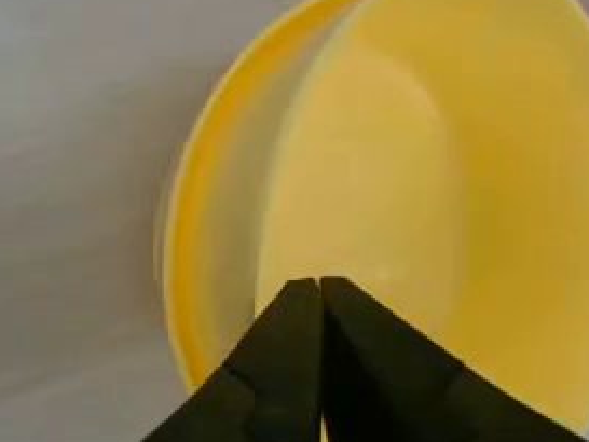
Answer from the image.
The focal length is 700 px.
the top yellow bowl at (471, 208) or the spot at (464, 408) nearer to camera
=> The spot at (464, 408)
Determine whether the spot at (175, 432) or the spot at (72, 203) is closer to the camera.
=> The spot at (175, 432)
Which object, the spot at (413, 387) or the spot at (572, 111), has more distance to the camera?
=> The spot at (572, 111)
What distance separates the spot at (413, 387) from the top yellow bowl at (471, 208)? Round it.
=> Approx. 12cm
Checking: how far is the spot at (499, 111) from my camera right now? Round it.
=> Approx. 17cm
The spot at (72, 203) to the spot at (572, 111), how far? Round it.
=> Approx. 12cm
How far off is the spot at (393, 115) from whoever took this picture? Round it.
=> Approx. 17cm
